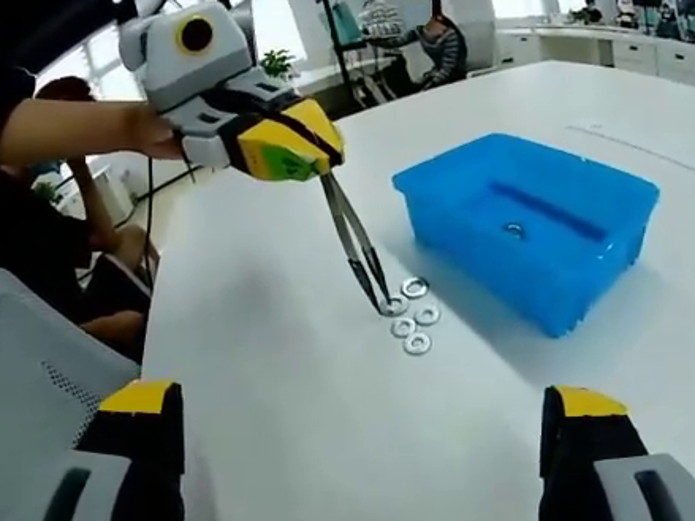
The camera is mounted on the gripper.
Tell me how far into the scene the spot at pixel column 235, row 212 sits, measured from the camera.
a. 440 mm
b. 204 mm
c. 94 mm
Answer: a. 440 mm
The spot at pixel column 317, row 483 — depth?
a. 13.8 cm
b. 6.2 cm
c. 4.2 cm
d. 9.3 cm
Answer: a. 13.8 cm
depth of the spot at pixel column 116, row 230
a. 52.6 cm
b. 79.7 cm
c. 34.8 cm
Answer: b. 79.7 cm
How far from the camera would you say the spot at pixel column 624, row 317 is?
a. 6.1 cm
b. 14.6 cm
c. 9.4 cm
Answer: b. 14.6 cm
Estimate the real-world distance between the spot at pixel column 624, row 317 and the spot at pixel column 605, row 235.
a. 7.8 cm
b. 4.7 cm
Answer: a. 7.8 cm
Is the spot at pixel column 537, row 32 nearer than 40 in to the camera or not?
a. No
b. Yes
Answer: a. No
